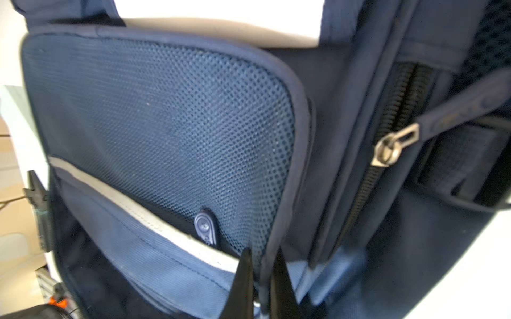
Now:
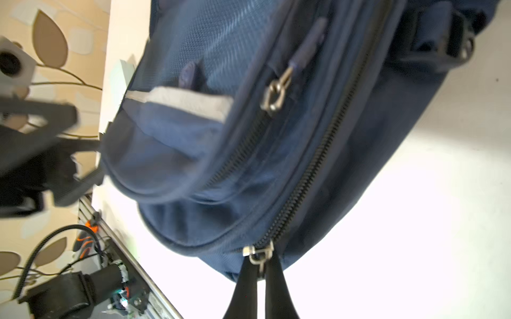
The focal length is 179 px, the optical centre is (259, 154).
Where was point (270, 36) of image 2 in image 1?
moved
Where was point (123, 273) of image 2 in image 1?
out of view
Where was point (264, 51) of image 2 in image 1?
moved
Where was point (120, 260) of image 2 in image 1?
out of view
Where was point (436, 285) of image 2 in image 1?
out of view
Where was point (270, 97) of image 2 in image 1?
moved
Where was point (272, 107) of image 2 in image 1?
moved
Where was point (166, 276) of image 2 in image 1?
out of view
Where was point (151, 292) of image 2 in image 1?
out of view
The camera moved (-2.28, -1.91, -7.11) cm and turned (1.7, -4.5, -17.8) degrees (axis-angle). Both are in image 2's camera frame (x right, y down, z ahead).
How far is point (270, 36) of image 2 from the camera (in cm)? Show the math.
Match in image 1: it moved, so can't triangulate
Estimated depth ≈ 6.0 cm
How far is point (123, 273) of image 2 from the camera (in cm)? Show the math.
Match in image 1: out of view, so can't triangulate
Estimated depth ≈ 41.1 cm
